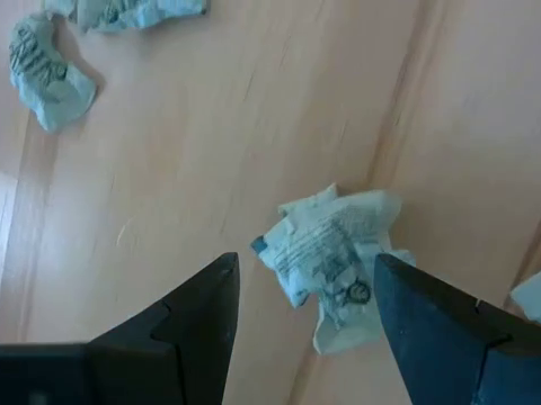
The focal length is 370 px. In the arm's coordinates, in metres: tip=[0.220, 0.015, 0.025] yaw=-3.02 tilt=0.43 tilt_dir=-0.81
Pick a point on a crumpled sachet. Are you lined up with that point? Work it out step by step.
Crumpled sachet: at (331, 261)
Going straight down, the gripper lands at: (315, 263)
Offset right in the image ≈ 0.005 m
Offset up in the image ≈ 0.000 m
Image right, in the arm's axes = (cos(yaw), sin(yaw)) = (cos(-3.02), sin(-3.02)) = (-0.993, -0.121)
Image up, in the arm's axes = (-sin(yaw), cos(yaw)) = (0.121, -0.993)
Move = offset right * image right + offset up * image up = 0.005 * (-0.993, -0.121) + 0.000 * (0.121, -0.993) = (-0.005, -0.001) m
Goal = tip + move = (0.220, 0.015) + (-0.005, -0.001) = (0.215, 0.014) m
Length of the move = sqrt((-0.005)^2 + (-0.001)^2) = 0.005 m
Lined up (within 0.02 m)? 0.005 < 0.02, so yes
